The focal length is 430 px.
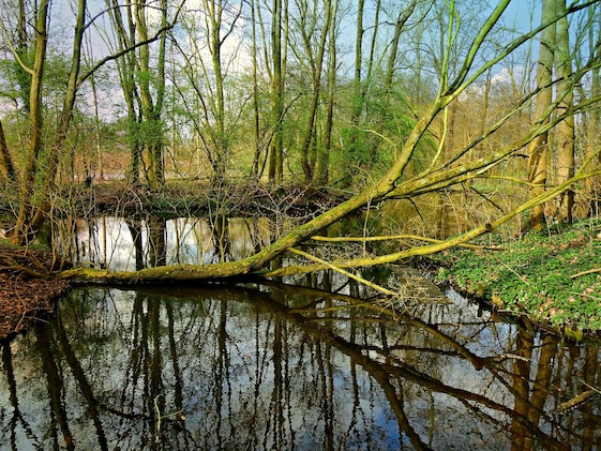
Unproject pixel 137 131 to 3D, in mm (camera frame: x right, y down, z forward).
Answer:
(-6932, -4017, 18383)

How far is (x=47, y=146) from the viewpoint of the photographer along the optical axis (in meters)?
8.93

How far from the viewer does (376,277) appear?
9730 millimetres

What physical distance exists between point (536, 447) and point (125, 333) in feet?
18.4

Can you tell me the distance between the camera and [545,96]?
9.81m

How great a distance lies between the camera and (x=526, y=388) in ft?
16.3

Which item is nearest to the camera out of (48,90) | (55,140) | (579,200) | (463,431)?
(463,431)

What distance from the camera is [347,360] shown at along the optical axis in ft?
18.8

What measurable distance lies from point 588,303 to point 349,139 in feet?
47.8

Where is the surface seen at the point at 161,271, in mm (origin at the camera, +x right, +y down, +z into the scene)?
(-2878, 953, 8916)

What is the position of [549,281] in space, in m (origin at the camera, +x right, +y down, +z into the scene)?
(4.20, 0.94, 7.17)

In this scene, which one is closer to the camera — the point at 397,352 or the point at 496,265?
the point at 397,352

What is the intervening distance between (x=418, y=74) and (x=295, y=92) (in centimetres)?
1077

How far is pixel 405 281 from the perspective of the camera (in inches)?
358

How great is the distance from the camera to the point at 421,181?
22.3 ft

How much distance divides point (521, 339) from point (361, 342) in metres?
2.44

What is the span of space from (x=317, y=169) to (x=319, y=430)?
17582mm

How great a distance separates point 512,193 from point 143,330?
8.28m

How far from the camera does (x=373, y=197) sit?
7231mm

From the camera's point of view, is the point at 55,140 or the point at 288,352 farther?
the point at 55,140

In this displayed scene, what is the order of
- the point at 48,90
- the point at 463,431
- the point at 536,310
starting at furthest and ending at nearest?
the point at 48,90 → the point at 536,310 → the point at 463,431

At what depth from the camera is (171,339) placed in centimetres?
645

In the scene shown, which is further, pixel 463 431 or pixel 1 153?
pixel 1 153
